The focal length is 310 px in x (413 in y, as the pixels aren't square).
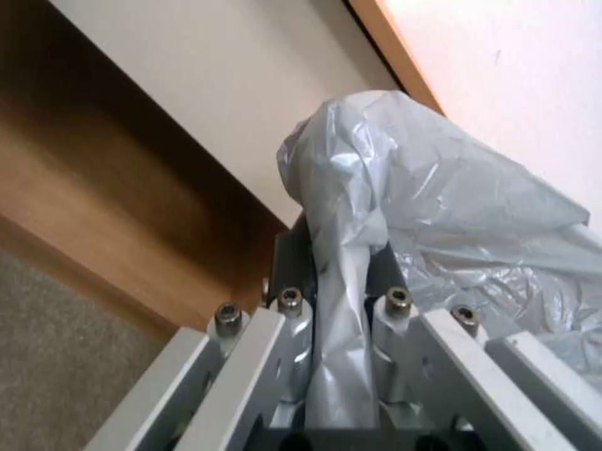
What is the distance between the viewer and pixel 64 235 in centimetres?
36.2

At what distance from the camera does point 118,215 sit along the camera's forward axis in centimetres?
42.3

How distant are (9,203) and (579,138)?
0.920 meters

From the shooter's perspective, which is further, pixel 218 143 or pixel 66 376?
pixel 66 376

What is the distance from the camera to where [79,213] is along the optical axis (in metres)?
0.385

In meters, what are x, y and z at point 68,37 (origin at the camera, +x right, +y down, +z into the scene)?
(-0.370, -0.221, 0.481)

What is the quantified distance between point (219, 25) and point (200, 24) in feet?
0.045

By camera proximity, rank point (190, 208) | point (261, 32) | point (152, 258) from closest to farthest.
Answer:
point (261, 32) < point (152, 258) < point (190, 208)

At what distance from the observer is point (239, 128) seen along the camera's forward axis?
0.260 m

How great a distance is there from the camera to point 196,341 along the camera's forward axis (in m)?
0.081

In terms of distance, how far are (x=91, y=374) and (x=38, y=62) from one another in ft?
1.103

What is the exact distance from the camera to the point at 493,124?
594 millimetres

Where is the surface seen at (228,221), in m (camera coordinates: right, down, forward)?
(-0.135, -0.004, 0.568)

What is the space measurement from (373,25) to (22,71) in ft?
1.554

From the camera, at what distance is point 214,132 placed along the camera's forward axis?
0.263 meters

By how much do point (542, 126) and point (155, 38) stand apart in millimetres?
686

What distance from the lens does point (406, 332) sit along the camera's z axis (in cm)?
9.0

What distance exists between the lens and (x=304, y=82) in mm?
239

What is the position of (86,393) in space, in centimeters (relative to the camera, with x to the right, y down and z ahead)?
(-25.5, 15.1, 35.8)

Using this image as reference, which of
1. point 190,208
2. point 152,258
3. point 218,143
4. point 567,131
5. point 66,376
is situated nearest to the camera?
point 218,143

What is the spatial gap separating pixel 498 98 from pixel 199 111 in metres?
0.563

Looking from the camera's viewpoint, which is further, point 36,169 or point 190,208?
point 190,208

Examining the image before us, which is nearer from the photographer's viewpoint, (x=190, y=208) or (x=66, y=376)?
(x=66, y=376)
